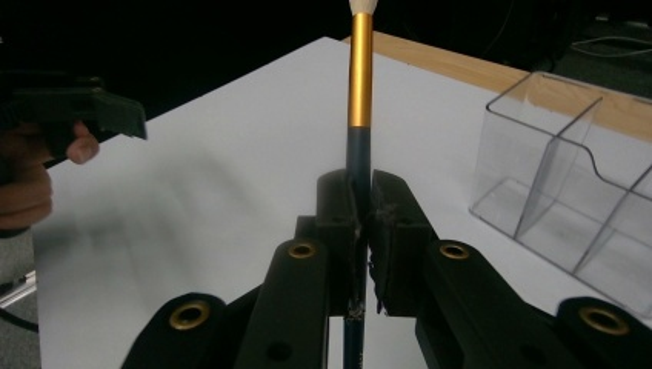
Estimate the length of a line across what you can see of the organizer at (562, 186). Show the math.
True size ≈ 12.1 cm
Edges: (559, 267), (587, 84)
Apparent size = √((587 - 559)² + (267 - 84)²) = 185 px
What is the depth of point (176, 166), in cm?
39.7
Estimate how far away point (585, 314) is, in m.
0.057
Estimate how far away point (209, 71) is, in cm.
100.5
